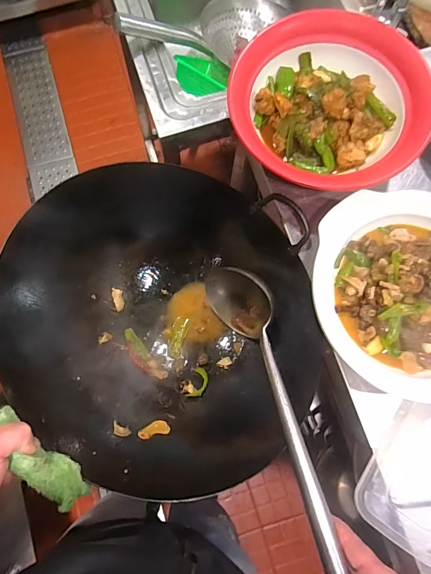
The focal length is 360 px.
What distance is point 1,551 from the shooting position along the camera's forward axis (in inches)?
30.12

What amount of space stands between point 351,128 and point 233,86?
193 millimetres

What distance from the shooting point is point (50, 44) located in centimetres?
168.7

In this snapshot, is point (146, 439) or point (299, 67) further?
point (299, 67)

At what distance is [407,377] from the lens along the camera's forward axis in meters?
0.53

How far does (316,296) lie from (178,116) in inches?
17.38

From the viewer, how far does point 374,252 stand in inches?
21.96

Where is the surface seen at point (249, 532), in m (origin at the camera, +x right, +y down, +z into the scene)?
(0.113, 0.847, 1.246)

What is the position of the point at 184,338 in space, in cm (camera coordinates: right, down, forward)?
(-5.3, 8.7, 59.7)

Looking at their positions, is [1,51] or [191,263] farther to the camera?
[1,51]

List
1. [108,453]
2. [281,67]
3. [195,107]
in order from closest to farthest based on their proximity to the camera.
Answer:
[108,453], [281,67], [195,107]

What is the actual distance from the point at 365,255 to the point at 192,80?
559 mm

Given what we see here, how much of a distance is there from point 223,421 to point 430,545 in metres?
0.31

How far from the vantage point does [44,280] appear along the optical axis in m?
0.44

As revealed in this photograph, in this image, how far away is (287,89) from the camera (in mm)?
597

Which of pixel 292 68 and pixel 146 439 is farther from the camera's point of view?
pixel 292 68

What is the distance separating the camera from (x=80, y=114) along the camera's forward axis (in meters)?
1.58

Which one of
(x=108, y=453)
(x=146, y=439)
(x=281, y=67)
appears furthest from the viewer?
(x=281, y=67)

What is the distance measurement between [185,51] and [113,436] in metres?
0.96

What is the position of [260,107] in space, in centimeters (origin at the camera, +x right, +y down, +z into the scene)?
(7.3, -29.1, 59.5)

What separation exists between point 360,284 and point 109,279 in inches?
14.81

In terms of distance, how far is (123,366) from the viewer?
53.0 centimetres

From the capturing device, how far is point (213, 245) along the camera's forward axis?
606 millimetres
